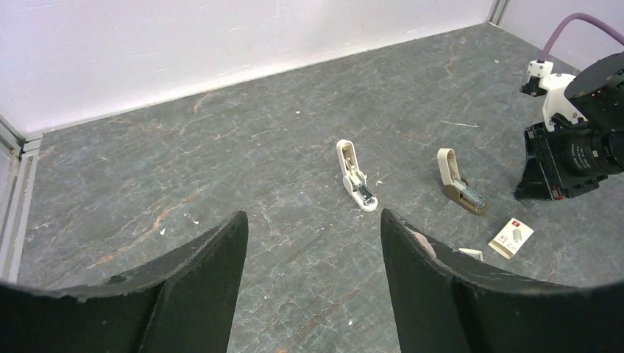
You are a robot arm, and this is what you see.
camera range to the spot at x=366, y=323: 37 cm
camera-to-spot at x=608, y=188 distance: 49 cm
Distance (the spot at x=366, y=323, the spot at x=266, y=279): 13 cm
the spot at x=345, y=81 camera distance: 69 cm
